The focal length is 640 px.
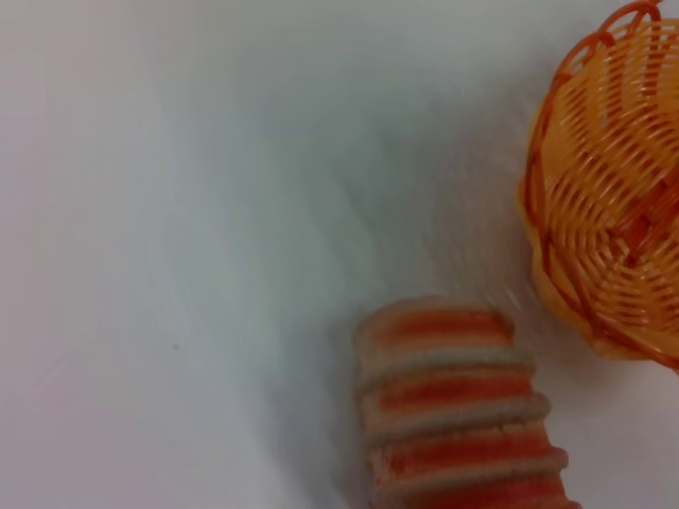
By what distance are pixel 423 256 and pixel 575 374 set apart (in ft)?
0.23

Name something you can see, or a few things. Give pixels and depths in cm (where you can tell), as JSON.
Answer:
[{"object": "bread", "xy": [456, 414]}, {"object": "basket", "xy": [605, 212], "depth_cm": 25.2}]

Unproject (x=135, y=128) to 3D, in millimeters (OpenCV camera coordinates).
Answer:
(-70, -46, 231)

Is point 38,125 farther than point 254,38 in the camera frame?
No

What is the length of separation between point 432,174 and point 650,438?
127 millimetres

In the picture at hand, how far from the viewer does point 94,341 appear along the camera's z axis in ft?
0.65

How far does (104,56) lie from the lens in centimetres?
23.9

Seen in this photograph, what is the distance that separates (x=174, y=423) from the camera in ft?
0.64

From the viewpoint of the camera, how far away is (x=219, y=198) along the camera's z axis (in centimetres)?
22.9

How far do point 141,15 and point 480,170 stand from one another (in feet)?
0.48

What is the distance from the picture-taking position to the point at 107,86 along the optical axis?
0.23m

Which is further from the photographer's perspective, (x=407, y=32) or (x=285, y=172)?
(x=407, y=32)

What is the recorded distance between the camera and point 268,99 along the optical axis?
0.825 ft

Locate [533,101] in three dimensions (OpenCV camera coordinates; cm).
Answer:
(8.9, -6.9, 28.8)

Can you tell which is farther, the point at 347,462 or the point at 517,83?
the point at 517,83

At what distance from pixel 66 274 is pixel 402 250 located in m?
0.12

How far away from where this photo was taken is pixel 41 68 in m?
0.23

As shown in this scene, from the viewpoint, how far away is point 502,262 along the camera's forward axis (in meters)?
0.25
